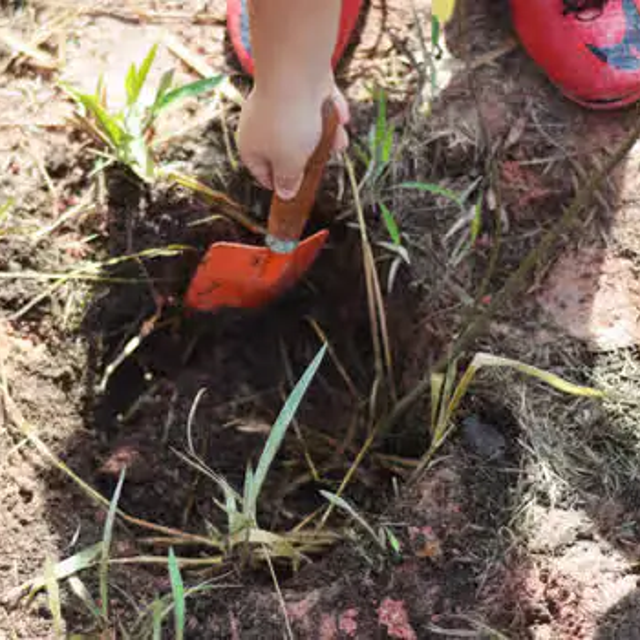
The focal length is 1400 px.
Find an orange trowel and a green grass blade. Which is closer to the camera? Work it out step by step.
Orange trowel: at (278, 251), depth ≈ 121.7 cm
Green grass blade: at (280, 434), depth ≈ 103.7 cm
Comparison: 103.7 < 121.7
Closer to the camera: green grass blade
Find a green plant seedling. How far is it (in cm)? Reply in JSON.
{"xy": [134, 116], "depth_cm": 124.9}
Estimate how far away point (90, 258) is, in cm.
124.9
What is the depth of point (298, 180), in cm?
113.8
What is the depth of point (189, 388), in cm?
130.8
